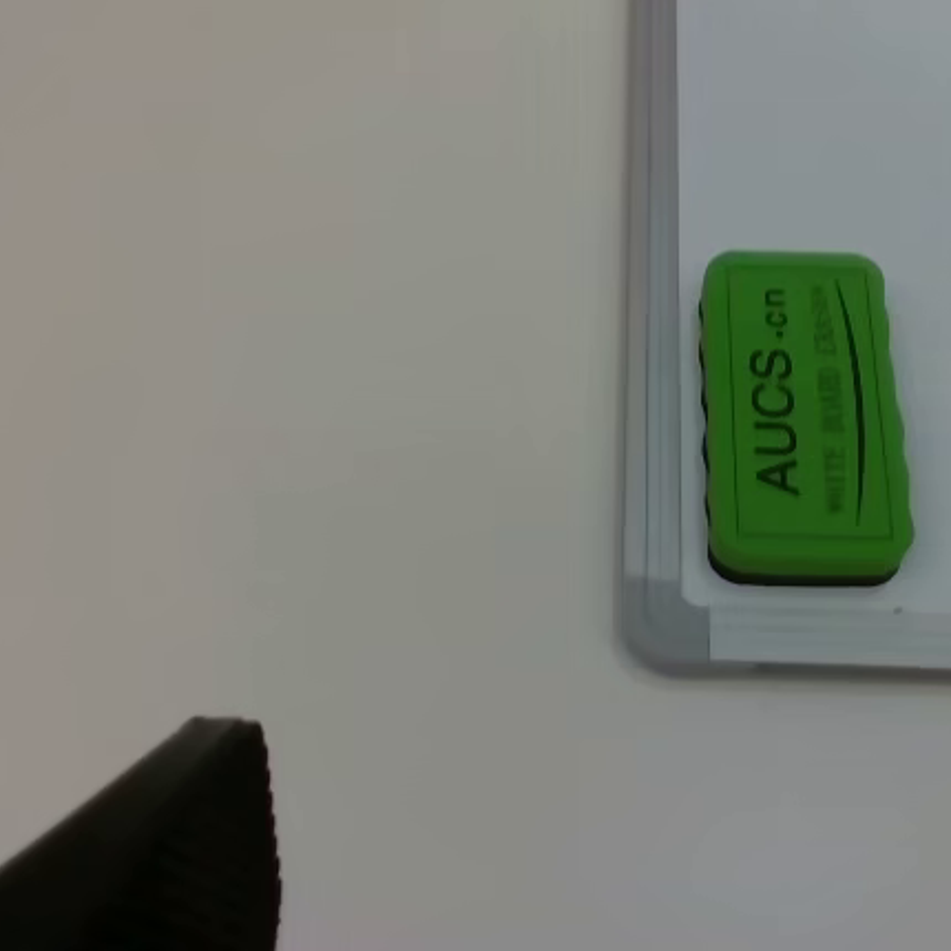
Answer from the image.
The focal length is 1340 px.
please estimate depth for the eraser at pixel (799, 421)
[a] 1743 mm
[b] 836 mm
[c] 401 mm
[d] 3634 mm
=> c
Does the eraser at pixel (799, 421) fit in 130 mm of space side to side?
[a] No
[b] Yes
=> b
